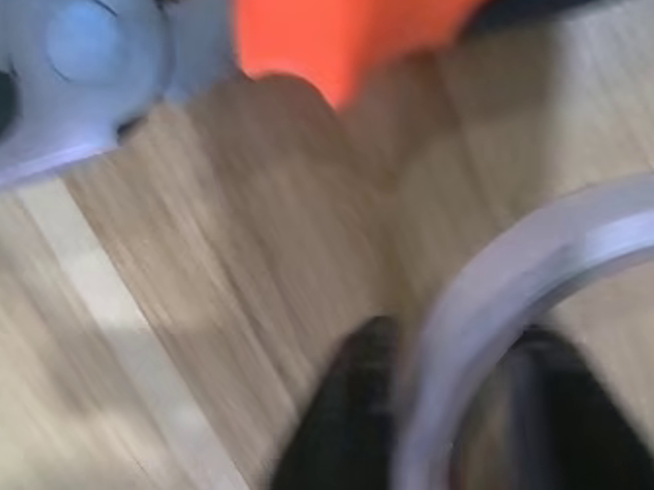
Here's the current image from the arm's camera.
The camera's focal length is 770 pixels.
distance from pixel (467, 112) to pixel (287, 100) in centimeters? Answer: 2.5 cm
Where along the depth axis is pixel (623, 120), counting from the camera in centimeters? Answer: 10.6 cm
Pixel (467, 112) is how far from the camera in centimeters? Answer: 10.7 cm
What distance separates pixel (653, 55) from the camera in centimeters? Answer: 10.3 cm
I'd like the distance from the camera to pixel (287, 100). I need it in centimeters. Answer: 10.9 cm
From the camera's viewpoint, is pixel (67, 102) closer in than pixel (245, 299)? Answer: yes
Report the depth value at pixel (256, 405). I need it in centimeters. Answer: 12.6 cm
